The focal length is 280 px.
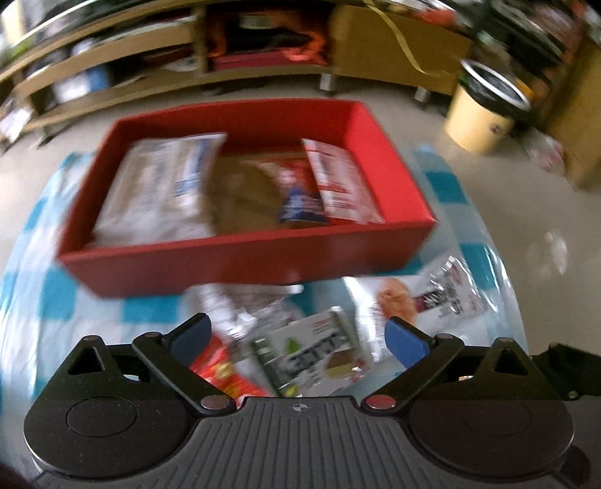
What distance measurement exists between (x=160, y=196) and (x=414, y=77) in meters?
0.874

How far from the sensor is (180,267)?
0.178 m

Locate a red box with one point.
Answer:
(244,263)

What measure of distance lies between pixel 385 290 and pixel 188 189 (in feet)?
0.568

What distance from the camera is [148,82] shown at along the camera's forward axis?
26.69 inches

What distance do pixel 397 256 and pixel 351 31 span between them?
726 mm

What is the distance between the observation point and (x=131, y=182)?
0.664 ft

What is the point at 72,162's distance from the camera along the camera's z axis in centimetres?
29.5

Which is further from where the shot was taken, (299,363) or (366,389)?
(366,389)

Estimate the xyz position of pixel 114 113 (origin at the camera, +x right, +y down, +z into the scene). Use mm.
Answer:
(-678, -513, 763)

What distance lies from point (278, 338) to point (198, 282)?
7.4 centimetres

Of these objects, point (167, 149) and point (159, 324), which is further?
point (167, 149)

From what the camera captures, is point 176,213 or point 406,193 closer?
point 176,213

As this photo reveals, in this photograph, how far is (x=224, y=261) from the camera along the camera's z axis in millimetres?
181

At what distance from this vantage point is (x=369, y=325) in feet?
0.668

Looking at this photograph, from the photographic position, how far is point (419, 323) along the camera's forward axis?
0.206 m

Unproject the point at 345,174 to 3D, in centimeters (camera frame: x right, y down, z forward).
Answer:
(4.7, -8.3, 28.1)

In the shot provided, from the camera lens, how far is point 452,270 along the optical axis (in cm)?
23.1
